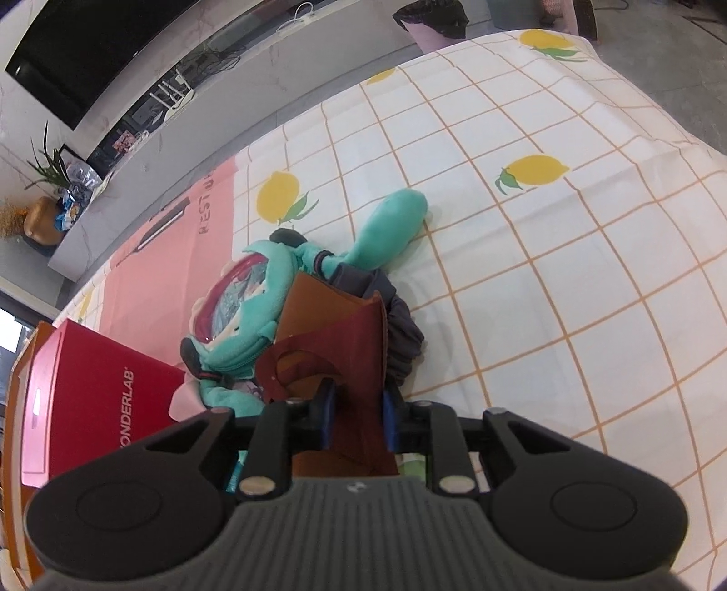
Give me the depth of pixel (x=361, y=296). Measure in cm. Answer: around 17.6 centimeters
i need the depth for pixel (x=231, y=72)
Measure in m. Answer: around 1.124 meters
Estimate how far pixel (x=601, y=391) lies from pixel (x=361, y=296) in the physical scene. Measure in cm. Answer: around 13.1 centimeters
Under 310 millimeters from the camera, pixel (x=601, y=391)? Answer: yes
